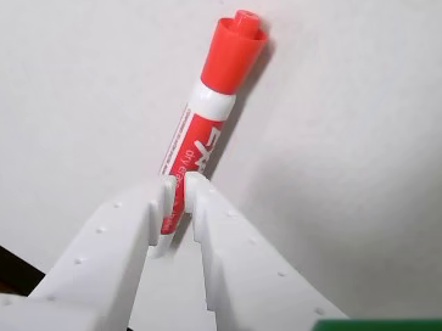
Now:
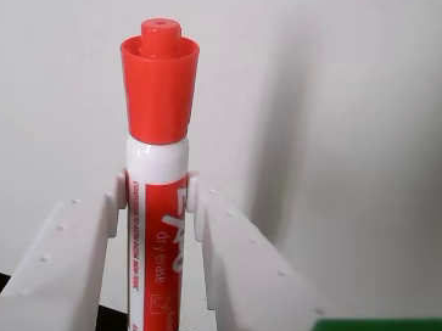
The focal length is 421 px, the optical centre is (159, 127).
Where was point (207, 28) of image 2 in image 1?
out of view
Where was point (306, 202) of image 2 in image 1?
[294, 215]
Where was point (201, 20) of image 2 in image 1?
out of view
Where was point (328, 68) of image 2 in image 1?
[369, 60]
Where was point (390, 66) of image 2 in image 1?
out of view
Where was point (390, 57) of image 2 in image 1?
out of view
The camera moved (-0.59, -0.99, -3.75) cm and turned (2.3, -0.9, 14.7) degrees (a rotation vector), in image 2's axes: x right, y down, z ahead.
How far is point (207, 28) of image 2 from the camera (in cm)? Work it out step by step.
Same point in image 1: out of view, so can't triangulate
Depth ≈ 19.7 cm
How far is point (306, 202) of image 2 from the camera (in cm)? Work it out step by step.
Same point in image 1: (294, 215)
Lens distortion: small
Corrected for the turn = (294, 215) rotated by (-2.3, 0.9, -14.7) degrees = (323, 195)
Shift in x = 323 - 306 = 17 px
Pixels from centre = 323 - 159 = 164 px
Depth = (focal length × move right - pixels from centre × move ahead) / shift = (421 × (-0.59) - 164 × (-3.75)) / 17 = (-248.39 - (-615)) / 17 = 366.61 / 17 = 21.6 cm
